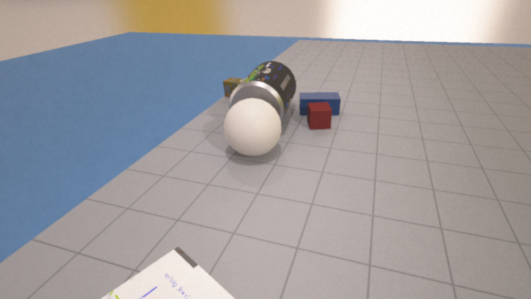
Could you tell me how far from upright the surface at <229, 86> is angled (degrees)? 1 degree.
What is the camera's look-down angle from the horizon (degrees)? 30 degrees.
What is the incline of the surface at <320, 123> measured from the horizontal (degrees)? 90 degrees.
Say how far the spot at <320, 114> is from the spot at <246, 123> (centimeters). 12.8 cm.
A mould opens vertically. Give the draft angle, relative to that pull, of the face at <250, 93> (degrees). 0 degrees.
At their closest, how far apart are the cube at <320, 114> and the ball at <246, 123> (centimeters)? 6.0 cm.
